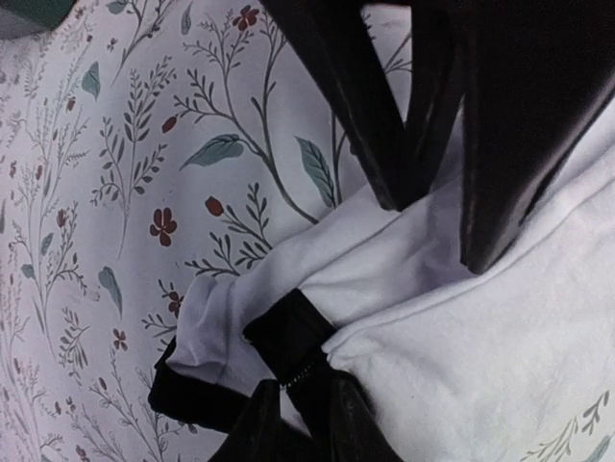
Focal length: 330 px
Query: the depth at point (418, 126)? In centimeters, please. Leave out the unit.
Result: 8.2
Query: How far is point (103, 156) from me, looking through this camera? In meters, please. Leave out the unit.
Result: 0.155
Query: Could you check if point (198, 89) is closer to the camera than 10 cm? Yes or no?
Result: no
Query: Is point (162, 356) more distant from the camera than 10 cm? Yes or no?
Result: yes
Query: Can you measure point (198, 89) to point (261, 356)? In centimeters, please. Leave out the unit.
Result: 11.6
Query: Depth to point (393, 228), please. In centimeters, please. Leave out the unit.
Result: 9.8
